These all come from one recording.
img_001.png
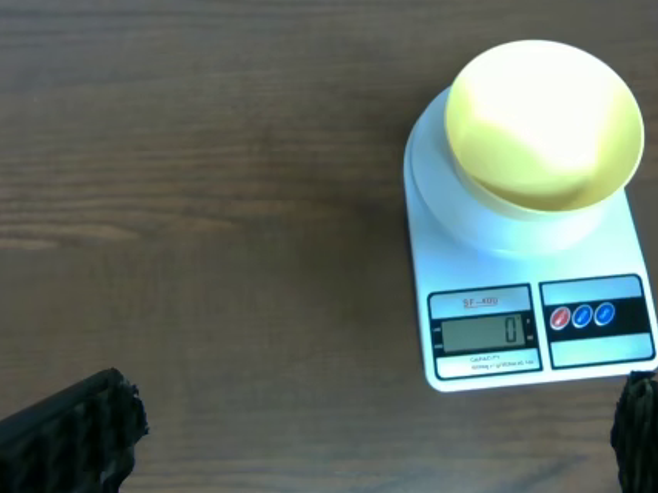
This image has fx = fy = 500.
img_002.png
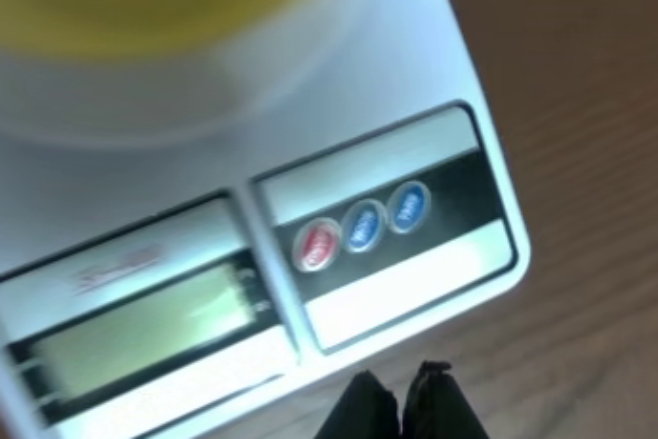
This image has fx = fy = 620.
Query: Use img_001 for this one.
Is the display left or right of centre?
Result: right
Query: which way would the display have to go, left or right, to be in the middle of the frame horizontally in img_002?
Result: right
